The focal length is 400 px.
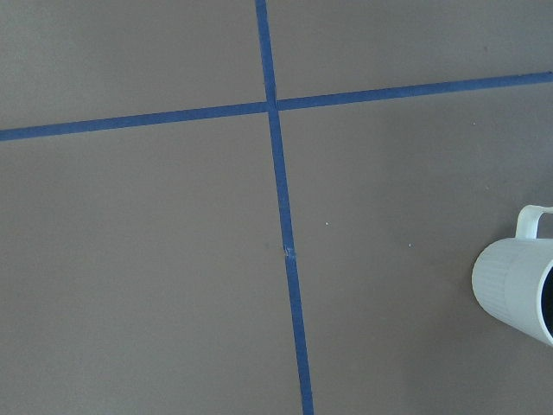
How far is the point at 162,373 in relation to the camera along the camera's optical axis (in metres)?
0.36

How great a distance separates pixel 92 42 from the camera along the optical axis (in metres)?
0.36

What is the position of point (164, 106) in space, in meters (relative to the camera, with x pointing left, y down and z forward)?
(0.102, -0.094, 0.365)

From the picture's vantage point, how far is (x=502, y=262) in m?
0.33

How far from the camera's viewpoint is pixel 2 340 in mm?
356

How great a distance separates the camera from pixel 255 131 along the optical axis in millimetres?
367

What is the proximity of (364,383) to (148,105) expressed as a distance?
31.9 centimetres

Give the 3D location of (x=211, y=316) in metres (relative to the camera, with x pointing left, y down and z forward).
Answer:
(0.059, 0.095, 0.361)

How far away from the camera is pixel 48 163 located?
0.36 m

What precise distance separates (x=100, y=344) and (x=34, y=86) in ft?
0.79

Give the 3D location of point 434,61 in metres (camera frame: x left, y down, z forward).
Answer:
(-0.146, -0.137, 0.372)

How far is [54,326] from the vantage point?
0.36m

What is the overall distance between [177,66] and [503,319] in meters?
0.36

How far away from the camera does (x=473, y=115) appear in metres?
0.37

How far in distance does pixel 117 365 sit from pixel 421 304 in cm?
27.9

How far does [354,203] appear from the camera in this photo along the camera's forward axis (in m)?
0.37

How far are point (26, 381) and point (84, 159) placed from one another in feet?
0.67

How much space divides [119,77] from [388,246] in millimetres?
289
